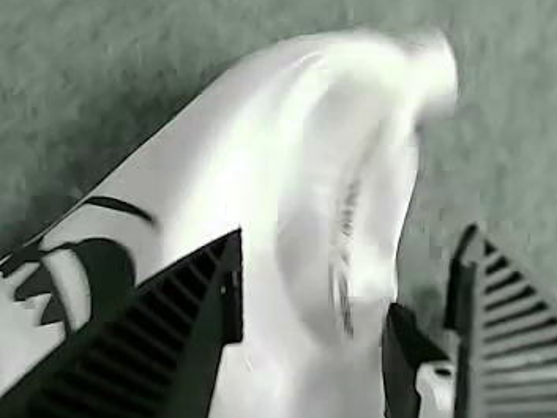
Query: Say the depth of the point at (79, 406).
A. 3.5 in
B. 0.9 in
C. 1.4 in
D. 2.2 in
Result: A
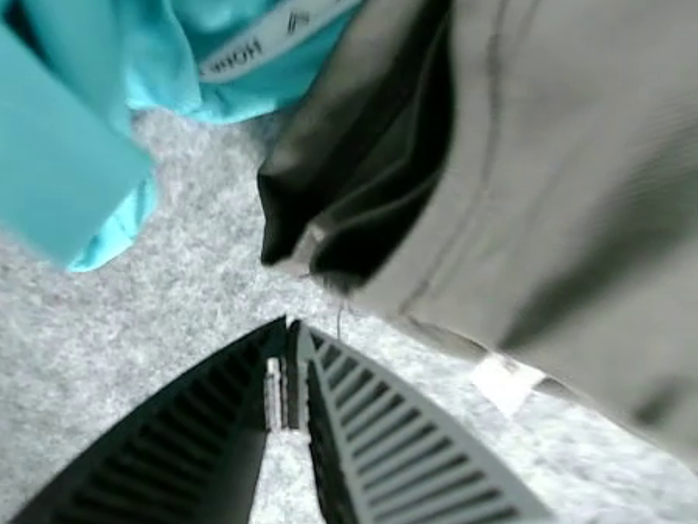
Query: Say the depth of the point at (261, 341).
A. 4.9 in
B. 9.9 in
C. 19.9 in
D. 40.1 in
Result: A
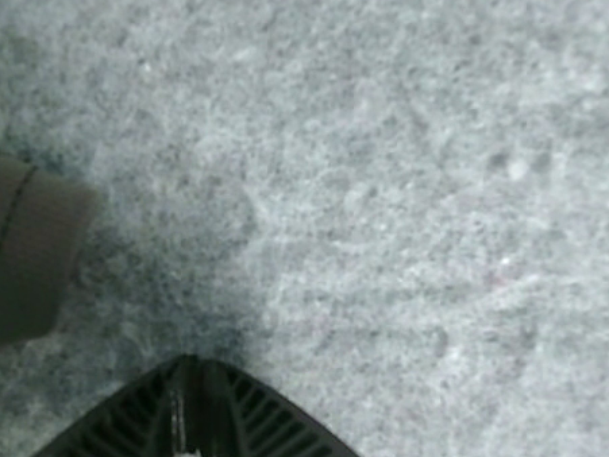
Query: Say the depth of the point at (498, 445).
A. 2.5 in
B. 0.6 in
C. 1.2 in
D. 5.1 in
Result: D
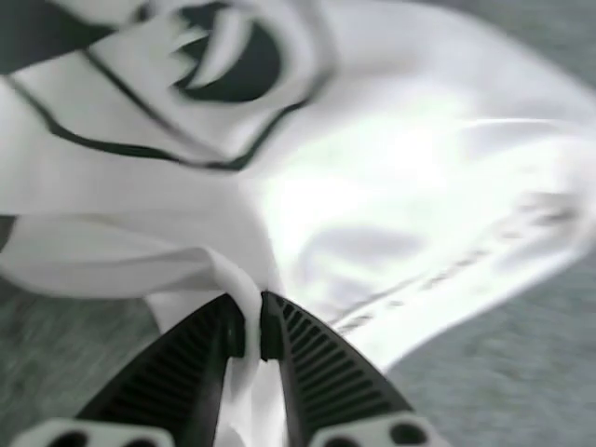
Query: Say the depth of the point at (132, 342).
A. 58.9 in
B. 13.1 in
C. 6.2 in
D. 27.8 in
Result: C
